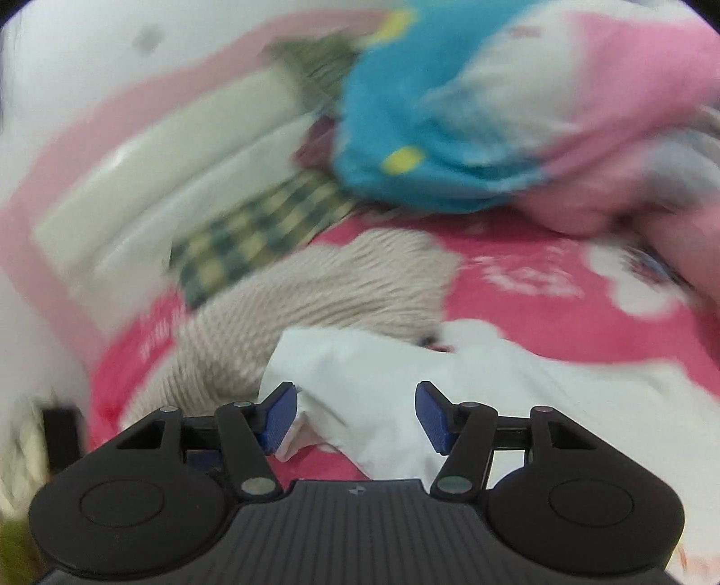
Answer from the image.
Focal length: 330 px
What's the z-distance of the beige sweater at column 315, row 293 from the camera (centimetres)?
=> About 38.0 cm
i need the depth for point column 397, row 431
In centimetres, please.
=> About 30.4 cm
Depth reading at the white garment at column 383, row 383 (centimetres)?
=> About 31.9 cm
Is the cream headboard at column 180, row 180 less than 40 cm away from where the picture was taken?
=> No
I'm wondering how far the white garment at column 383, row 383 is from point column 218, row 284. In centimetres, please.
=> About 42.9 cm
